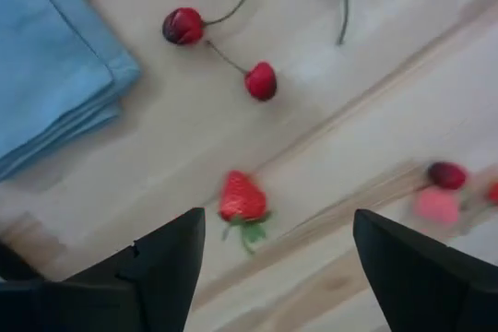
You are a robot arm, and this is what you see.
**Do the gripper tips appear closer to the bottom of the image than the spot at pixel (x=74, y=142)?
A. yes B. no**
A

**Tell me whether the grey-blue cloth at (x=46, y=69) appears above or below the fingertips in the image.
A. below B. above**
B

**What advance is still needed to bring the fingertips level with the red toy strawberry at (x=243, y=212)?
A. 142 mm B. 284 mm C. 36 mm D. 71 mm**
D

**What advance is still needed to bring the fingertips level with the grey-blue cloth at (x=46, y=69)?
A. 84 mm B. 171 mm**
A

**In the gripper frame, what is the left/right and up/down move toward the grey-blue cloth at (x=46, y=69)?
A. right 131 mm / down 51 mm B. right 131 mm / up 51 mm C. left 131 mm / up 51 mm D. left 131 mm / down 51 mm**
C

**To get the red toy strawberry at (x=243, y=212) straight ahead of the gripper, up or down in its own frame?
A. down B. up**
A

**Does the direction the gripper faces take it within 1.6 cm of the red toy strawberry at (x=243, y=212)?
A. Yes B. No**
B

